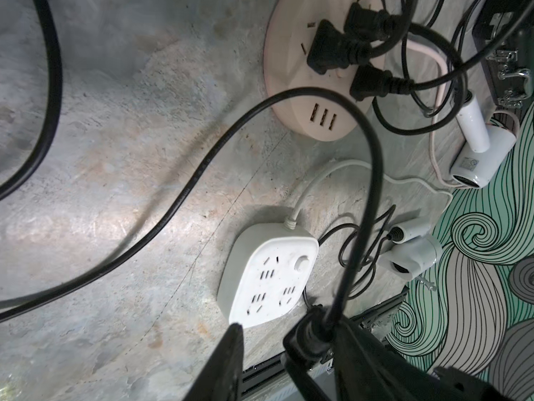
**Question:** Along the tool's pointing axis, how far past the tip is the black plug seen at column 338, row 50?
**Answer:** Roughly 0.106 m

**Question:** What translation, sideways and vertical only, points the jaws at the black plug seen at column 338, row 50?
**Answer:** 0.031 m right / 0.096 m up

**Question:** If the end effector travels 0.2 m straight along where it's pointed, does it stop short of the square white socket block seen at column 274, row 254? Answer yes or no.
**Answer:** No

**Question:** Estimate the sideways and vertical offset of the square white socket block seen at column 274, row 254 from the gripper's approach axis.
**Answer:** 0.012 m left / 0.056 m down

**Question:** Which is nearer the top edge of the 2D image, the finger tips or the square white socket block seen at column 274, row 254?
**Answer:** The square white socket block seen at column 274, row 254

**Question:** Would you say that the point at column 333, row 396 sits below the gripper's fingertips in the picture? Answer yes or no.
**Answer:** Yes

